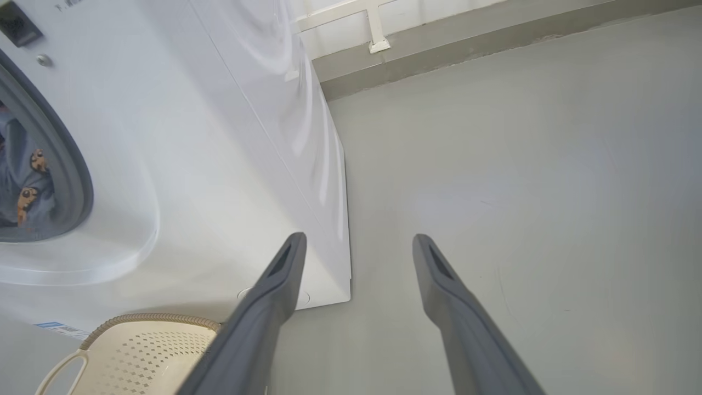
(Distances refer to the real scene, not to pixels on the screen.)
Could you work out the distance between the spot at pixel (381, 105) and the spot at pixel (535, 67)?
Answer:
42.5 centimetres
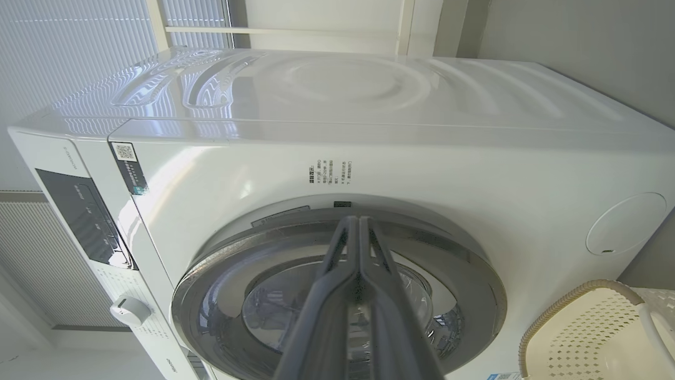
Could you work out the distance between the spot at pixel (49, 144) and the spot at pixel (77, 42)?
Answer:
88.5 centimetres
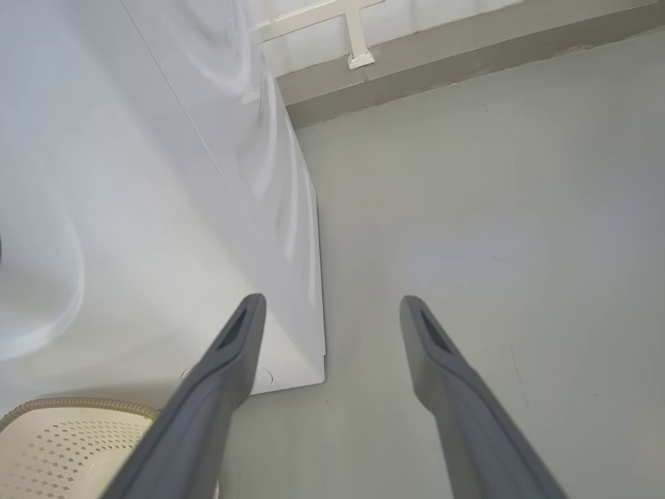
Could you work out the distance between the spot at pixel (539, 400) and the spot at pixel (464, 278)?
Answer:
17.8 centimetres
